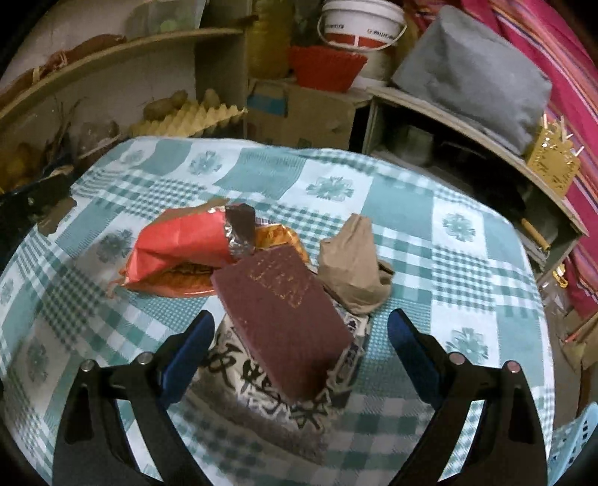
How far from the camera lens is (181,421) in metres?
0.090

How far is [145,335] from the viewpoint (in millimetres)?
122

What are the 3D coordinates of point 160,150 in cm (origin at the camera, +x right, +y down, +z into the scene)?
(-21.5, -14.6, 28.5)

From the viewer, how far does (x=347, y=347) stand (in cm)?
11.5

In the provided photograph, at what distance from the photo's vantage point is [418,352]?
76 millimetres

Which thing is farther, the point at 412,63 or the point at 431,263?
the point at 412,63

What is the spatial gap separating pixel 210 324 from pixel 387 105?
695 mm

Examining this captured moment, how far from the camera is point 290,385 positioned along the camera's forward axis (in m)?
0.099

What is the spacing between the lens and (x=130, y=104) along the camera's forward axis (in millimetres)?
469

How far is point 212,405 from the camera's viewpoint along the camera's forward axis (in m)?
0.095

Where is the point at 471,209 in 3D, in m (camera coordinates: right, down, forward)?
(0.229, -0.047, 0.241)

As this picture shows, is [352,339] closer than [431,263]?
Yes

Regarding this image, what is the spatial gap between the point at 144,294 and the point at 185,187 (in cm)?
13.7

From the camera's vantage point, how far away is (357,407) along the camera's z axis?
0.351ft

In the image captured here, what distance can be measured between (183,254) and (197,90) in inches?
32.61

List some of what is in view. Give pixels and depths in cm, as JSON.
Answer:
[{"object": "printed wrapper", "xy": [262, 389], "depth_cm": 9.9}, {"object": "maroon box", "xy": [284, 322], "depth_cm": 11.8}, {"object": "red foil wrapper", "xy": [176, 243], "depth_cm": 12.1}]

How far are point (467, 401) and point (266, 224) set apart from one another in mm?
161

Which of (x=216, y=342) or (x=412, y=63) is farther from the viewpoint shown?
(x=412, y=63)
